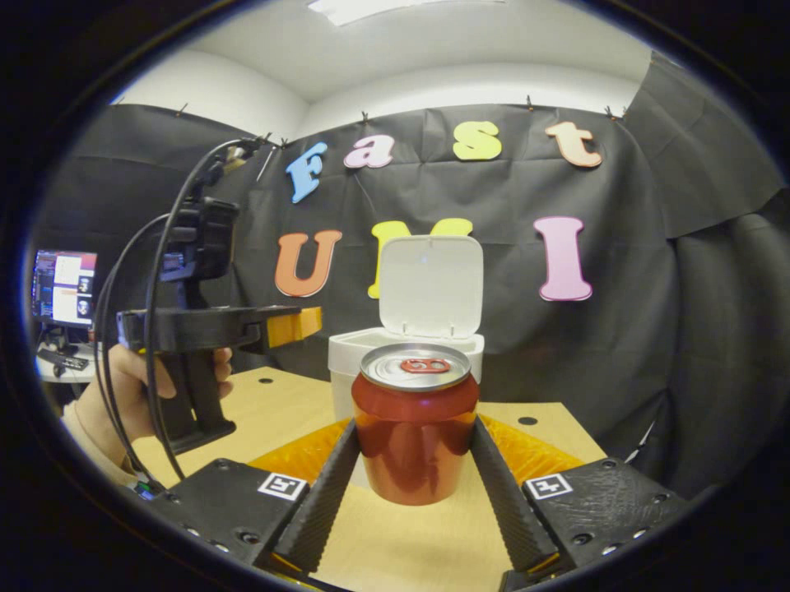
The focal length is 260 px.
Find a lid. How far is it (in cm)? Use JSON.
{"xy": [431, 274], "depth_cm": 46.8}
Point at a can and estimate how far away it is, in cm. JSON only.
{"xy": [416, 391], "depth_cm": 9.9}
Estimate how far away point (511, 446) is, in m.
0.094
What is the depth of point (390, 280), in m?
0.494
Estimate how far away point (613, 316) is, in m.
0.642
